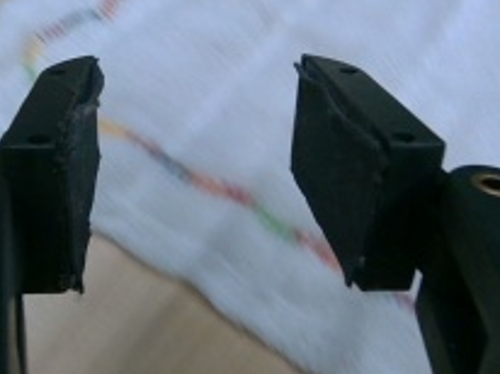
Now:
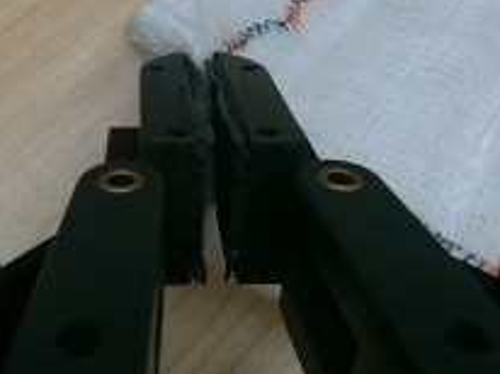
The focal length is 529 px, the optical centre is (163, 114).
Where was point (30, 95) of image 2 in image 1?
out of view
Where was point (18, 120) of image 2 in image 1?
out of view
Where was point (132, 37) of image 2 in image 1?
hidden
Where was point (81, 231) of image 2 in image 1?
on the gripper
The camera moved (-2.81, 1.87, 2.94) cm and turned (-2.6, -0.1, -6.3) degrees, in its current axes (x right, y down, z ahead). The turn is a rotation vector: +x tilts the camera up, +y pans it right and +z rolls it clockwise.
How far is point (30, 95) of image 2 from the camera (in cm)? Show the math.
Match in image 1: out of view, so can't triangulate
Estimated depth ≈ 13.3 cm
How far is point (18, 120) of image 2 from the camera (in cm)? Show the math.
Match in image 1: out of view, so can't triangulate
Estimated depth ≈ 13.0 cm
